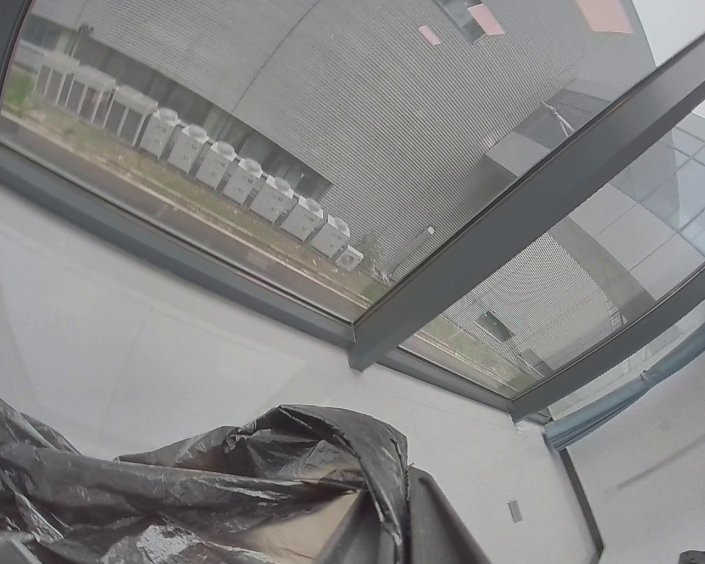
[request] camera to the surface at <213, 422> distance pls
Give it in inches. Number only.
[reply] 22.1
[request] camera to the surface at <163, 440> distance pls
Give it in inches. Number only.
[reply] 18.3
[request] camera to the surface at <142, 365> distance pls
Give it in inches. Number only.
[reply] 21.1
